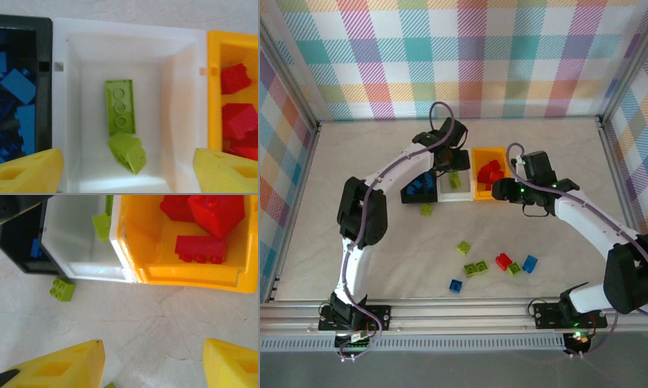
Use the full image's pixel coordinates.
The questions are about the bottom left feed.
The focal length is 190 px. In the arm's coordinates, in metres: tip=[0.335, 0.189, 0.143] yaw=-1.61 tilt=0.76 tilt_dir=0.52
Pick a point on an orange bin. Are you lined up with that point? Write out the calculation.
Orange bin: pixel (190, 278)
Where the gripper would land if lowered vertically: (205, 326)
Error right in the image: about -0.004 m
Error up in the image: about 0.049 m
Image right, in the arm's axes = (cos(yaw), sin(yaw)) = (cos(-1.61), sin(-1.61)) = (-0.039, -0.999)
Image up, in the arm's axes = (-sin(yaw), cos(yaw)) = (0.999, -0.039)
Move = error right * image right + error up * image up = -0.004 * (-0.039, -0.999) + 0.049 * (0.999, -0.039) = (0.049, 0.002) m
Goal = tip + move = (0.335, 0.189) + (0.049, 0.002) = (0.384, 0.191) m
Length of the move = sqrt(0.049^2 + 0.002^2) = 0.049 m
Lined up (within 0.02 m)? 0.049 >= 0.02, so no
